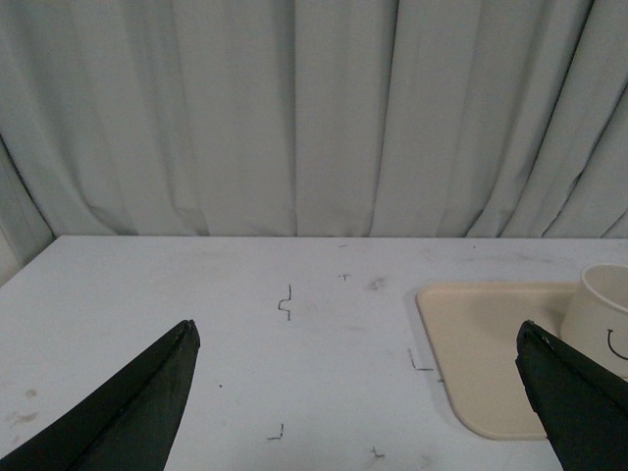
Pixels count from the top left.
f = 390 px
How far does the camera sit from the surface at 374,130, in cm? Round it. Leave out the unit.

52

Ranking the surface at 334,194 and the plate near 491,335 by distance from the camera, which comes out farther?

surface at 334,194

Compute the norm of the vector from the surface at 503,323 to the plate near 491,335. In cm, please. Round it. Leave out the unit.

3

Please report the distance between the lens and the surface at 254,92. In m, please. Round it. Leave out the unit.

0.49

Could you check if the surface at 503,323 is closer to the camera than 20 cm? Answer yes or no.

no

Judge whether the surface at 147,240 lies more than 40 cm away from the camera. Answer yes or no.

yes

